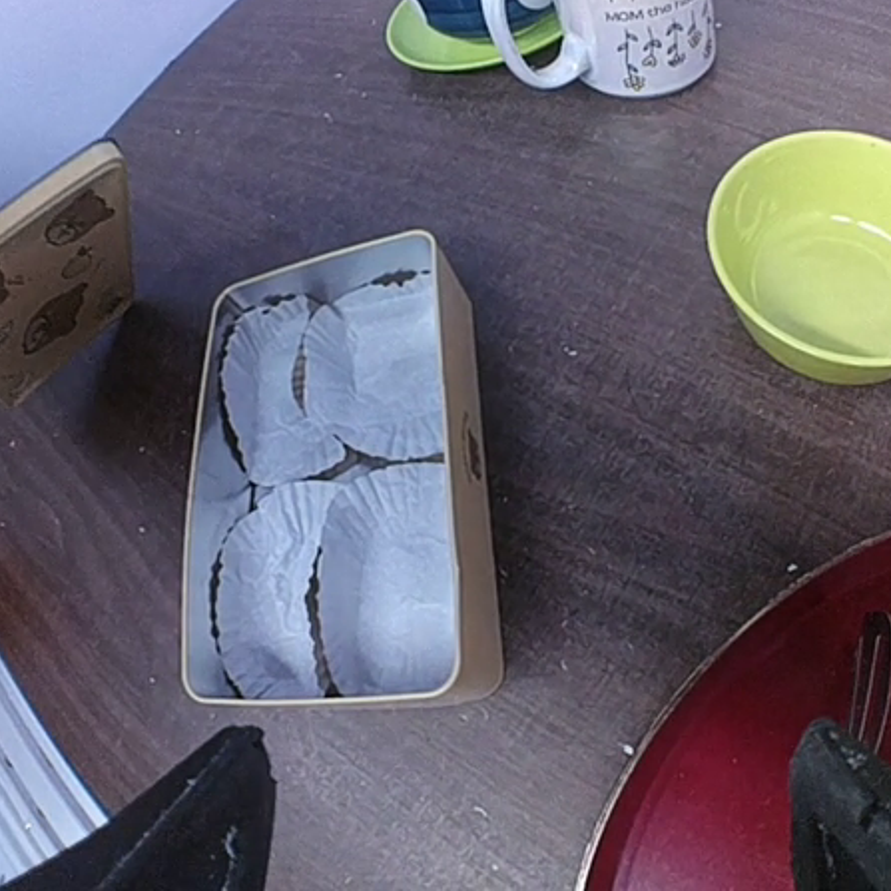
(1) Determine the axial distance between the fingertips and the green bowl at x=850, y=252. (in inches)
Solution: 8.3 in
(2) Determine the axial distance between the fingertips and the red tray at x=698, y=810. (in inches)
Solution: 2.7 in
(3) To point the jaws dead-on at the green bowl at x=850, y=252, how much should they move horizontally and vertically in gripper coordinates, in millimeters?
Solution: Right 144 mm, then up 42 mm
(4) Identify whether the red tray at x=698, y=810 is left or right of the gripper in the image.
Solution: Right
